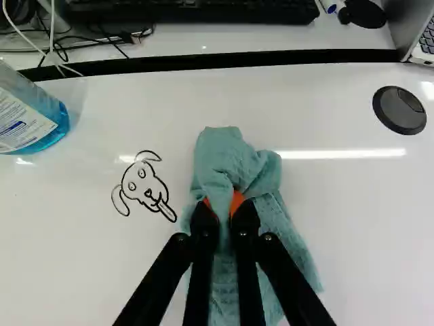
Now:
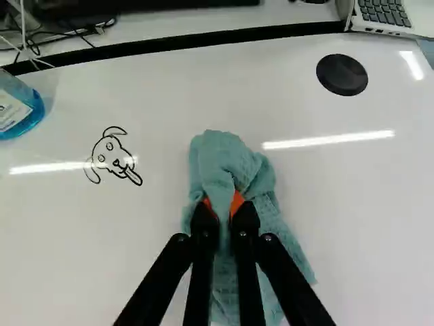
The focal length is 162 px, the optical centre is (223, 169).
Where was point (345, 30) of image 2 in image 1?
[402, 61]
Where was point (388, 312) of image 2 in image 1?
out of view
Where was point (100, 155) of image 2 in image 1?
[130, 183]
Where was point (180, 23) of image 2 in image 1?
[223, 39]
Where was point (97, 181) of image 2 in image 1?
[125, 214]
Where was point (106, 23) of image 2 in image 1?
[142, 32]
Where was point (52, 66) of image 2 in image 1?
[80, 75]
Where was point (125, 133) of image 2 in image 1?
[160, 159]
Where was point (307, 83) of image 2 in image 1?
[362, 117]
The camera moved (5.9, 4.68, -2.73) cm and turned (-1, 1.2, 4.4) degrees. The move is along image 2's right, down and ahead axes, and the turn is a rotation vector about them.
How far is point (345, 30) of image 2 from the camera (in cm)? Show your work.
Same point in image 1: (402, 61)
Lens distortion: too large to triangulate
Estimated depth ≈ 29.7 cm
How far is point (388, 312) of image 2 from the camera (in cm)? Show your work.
Same point in image 1: out of view, so can't triangulate
Estimated depth ≈ 19.4 cm
